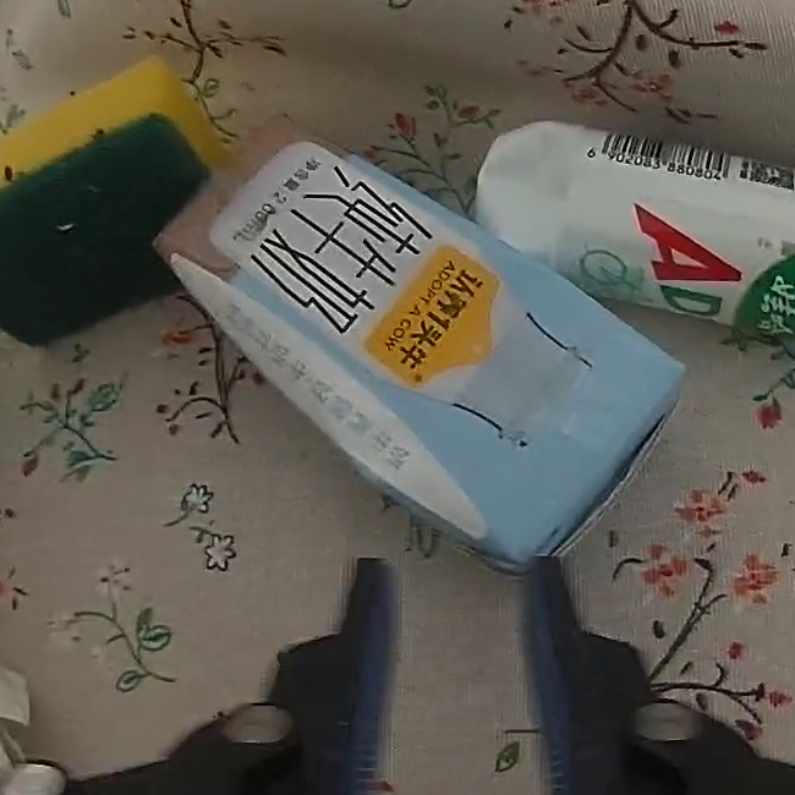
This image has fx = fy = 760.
Query: Compared with the yellow-green sponge, is the light blue carton near 465,376 down or up in the picture?
a. up b. down
Result: b.
Query: Horizontally in the photo, is the path from the yellow-green sponge to the light blue carton near 465,376 to the right or to the left?
a. right b. left
Result: a.
Query: In terms of width, is the light blue carton near 465,376 smaller than 20 millimetres?
a. Yes b. No
Result: b.
